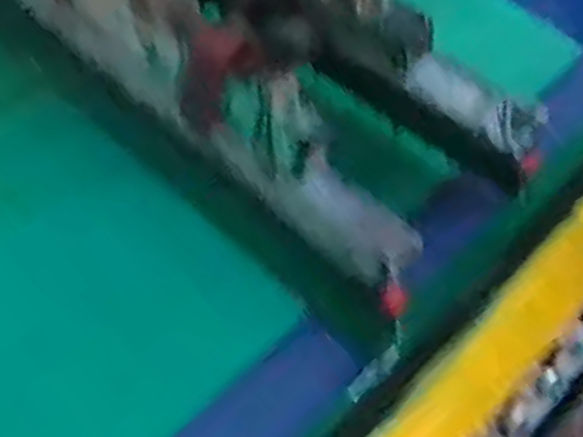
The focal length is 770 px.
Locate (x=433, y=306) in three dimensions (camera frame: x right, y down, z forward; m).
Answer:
(0.105, 0.065, 0.568)

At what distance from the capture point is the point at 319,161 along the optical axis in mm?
517

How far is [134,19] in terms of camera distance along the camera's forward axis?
542 millimetres

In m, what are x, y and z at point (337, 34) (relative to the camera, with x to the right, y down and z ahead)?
(0.032, -0.130, 0.542)

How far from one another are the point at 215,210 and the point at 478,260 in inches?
8.08

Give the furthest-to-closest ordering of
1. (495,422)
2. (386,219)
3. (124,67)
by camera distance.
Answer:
(495,422) > (124,67) > (386,219)

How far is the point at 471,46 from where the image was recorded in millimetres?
759

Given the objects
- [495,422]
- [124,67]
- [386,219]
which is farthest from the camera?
[495,422]

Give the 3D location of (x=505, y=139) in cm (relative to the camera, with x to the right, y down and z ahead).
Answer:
(14.2, -5.2, 50.7)

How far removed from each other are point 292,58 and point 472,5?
1.068 feet

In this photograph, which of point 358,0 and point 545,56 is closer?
point 358,0

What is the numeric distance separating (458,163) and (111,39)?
28.0 centimetres

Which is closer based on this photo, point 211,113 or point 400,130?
point 211,113

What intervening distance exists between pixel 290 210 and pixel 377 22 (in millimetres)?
137

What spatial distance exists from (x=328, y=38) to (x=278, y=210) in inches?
5.33

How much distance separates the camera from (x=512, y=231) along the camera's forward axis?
0.58 m

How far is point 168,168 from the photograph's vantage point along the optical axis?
586 mm

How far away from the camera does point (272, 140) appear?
49.7cm

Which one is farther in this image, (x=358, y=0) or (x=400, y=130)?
(x=400, y=130)

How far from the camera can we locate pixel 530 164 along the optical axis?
0.53 m

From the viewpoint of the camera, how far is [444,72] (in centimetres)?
53.1

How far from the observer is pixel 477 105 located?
1.682 feet

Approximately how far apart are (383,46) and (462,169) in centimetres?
13.2
